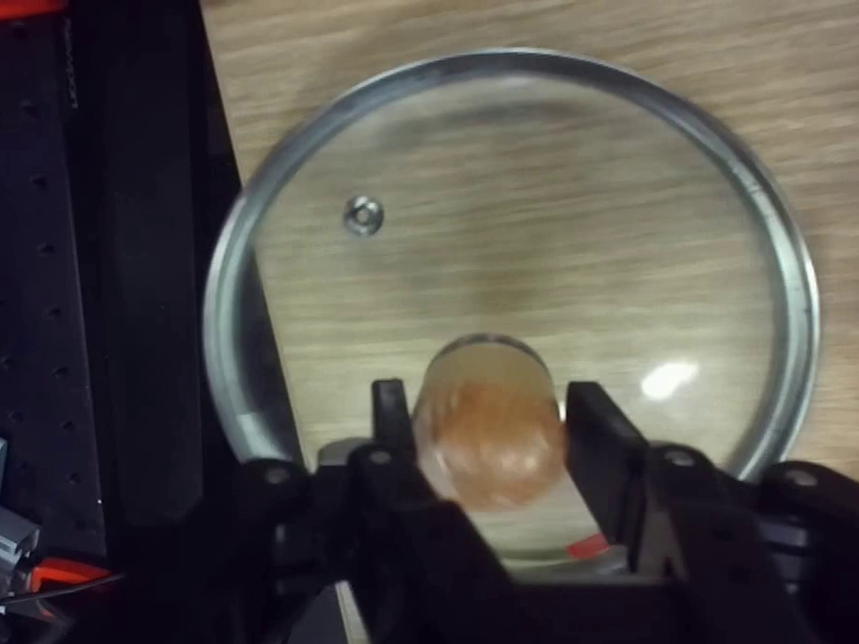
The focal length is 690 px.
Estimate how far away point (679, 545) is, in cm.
9.4
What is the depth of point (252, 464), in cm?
12.0
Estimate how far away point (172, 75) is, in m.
0.24
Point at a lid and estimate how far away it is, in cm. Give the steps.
Location: (511, 196)
Opposite edges: (217, 249), (811, 269)
Apparent span = √((811 - 217)² + (269 - 249)²) = 594 px
True span ≈ 17.5 cm
Depth = focal length · true span / apparent span = 690 · 17.5 / 594 = 20.3 cm
